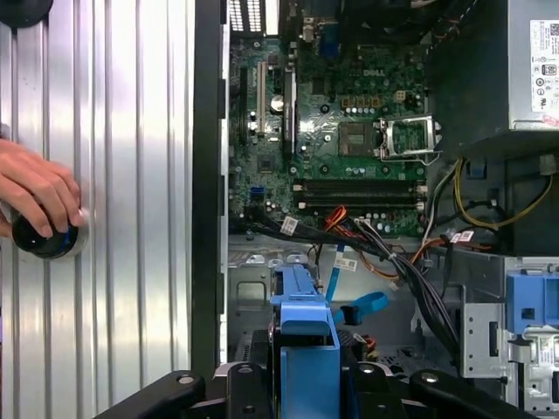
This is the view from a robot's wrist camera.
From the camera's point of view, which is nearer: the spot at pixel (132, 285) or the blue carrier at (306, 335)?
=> the blue carrier at (306, 335)
